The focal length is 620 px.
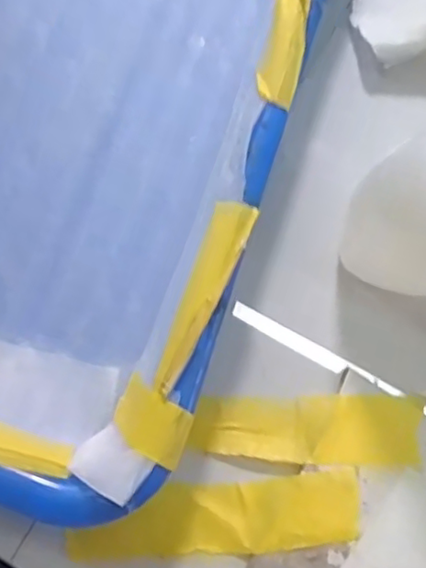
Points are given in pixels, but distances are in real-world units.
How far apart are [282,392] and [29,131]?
0.397 ft

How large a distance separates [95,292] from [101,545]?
0.250 feet

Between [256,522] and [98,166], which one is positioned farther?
[98,166]

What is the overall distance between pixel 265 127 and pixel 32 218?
8.2 cm

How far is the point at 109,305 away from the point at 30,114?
7.3cm

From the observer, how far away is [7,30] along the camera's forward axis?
0.219 m

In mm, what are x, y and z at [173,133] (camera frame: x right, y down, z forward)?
(-13, -51, 212)

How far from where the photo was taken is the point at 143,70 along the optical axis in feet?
0.708

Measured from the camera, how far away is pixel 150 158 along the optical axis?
209mm

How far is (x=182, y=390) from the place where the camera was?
0.546 feet

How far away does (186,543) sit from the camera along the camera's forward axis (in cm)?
18.4

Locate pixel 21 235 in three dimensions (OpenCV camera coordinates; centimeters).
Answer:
(-6.3, -1.6, 20.5)

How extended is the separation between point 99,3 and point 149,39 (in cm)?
2.2

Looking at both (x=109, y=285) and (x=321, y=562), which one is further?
(x=109, y=285)

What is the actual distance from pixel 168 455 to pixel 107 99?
120mm

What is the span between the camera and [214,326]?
17.2 cm

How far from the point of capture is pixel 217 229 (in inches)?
6.95

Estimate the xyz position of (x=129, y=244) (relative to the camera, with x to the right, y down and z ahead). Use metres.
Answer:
(-0.027, -0.013, 0.204)

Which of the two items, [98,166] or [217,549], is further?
[98,166]

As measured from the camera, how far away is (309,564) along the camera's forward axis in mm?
178

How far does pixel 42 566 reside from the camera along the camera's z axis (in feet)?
0.602
